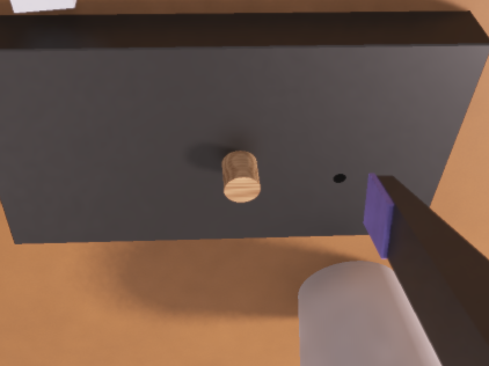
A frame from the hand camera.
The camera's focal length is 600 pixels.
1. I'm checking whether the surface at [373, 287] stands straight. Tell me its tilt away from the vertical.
7 deg.
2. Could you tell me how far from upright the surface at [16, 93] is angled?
90 deg.
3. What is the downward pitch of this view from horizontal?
43 deg.
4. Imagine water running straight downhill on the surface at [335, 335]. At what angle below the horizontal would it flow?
83 deg.
